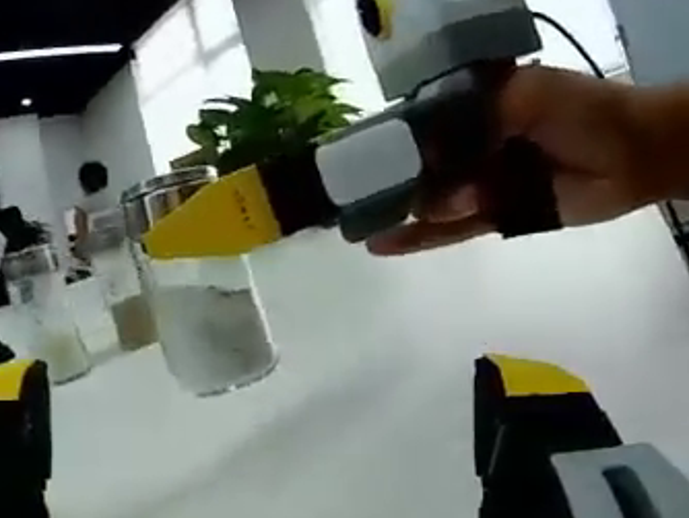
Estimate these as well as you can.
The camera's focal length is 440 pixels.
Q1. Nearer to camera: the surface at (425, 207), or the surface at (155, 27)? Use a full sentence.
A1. In the comparison between the surface at (425, 207) and the surface at (155, 27), the closer to the camera is the surface at (425, 207).

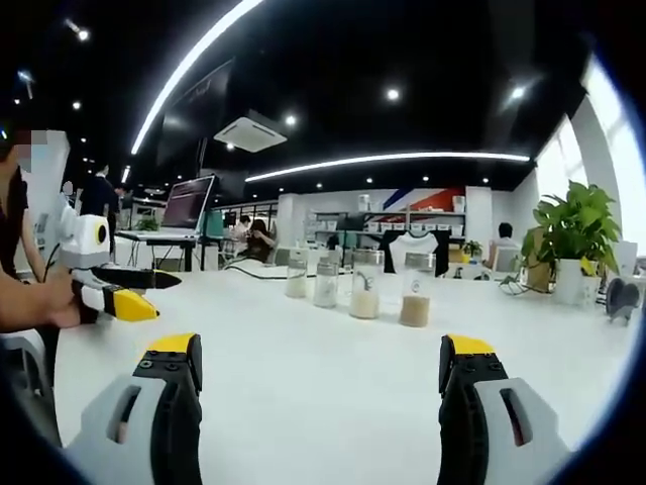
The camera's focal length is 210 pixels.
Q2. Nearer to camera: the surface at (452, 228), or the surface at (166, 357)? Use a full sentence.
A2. In the comparison between the surface at (452, 228) and the surface at (166, 357), the closer to the camera is the surface at (166, 357).

